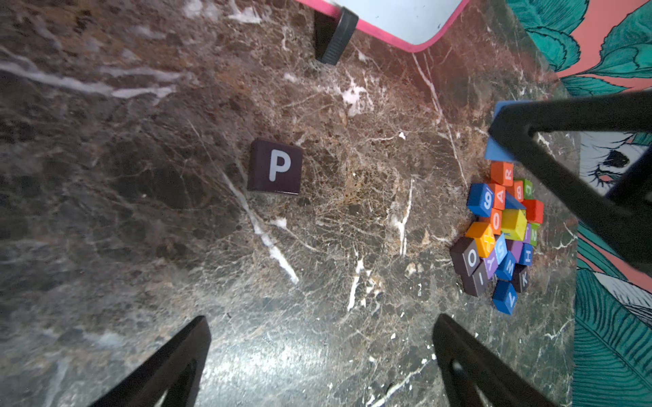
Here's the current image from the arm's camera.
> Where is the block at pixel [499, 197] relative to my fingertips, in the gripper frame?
It's 233 millimetres to the right, 46 millimetres down and 201 millimetres forward in the gripper's frame.
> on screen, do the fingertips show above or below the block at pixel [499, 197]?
In the image, the fingertips are below the block at pixel [499, 197].
